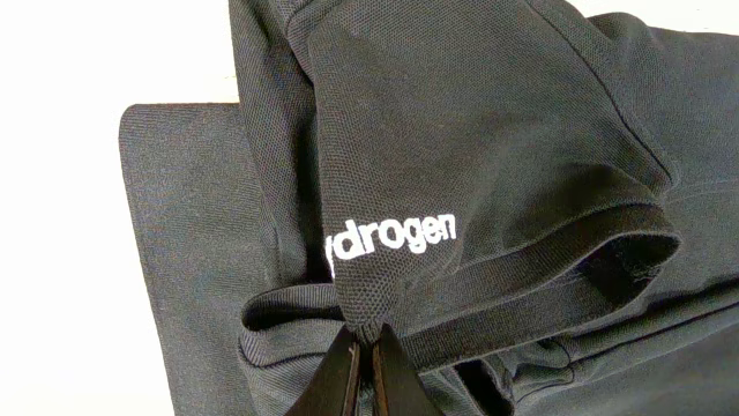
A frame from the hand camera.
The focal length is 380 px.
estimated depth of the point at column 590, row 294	17.0 centimeters
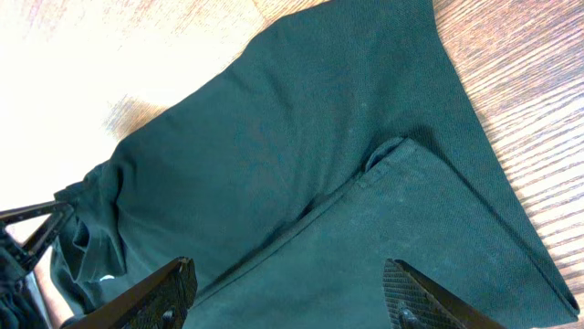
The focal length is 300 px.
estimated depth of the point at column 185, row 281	8.9 centimeters
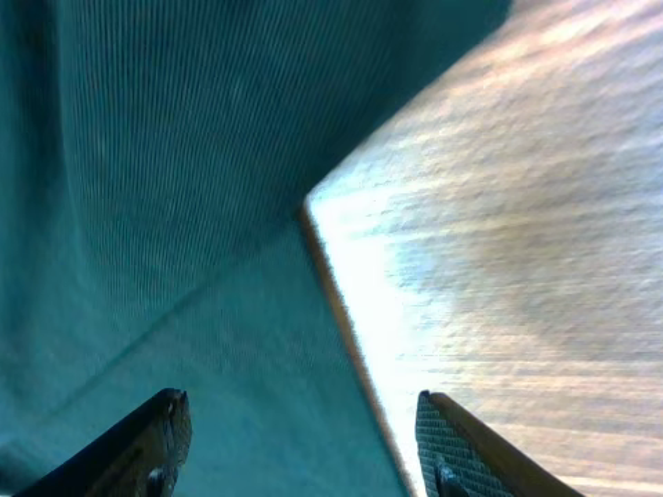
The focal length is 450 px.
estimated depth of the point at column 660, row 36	7.3 centimeters
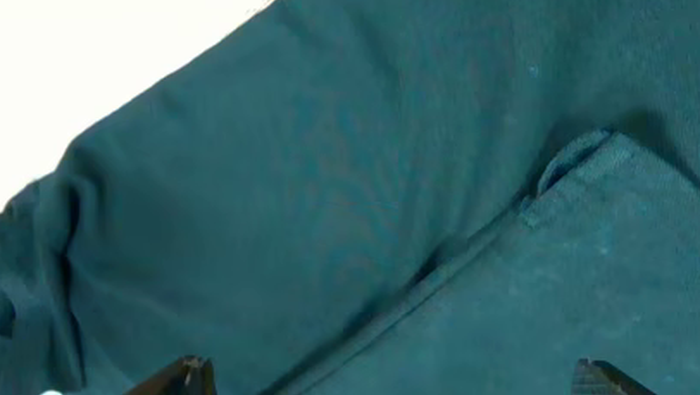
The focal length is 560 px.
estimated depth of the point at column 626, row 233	20.4 centimeters
